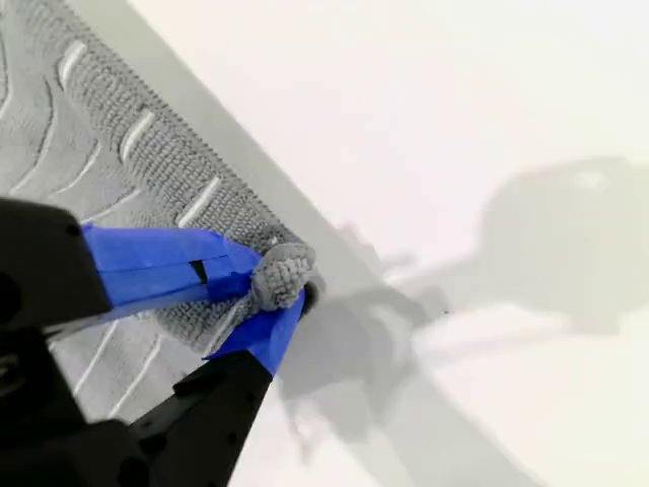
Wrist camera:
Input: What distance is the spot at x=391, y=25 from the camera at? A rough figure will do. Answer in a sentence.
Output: Looking through the camera, the spot at x=391, y=25 is about 14cm away.
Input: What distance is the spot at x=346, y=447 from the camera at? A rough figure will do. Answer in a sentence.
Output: Looking through the camera, the spot at x=346, y=447 is about 21cm away.
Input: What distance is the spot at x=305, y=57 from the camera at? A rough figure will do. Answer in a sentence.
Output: Looking through the camera, the spot at x=305, y=57 is about 15cm away.
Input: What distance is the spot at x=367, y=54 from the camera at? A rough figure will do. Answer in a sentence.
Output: Looking through the camera, the spot at x=367, y=54 is about 15cm away.
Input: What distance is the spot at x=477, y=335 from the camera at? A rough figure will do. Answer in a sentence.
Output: Looking through the camera, the spot at x=477, y=335 is about 17cm away.
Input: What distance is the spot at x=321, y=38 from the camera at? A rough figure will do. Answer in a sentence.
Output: Looking through the camera, the spot at x=321, y=38 is about 15cm away.
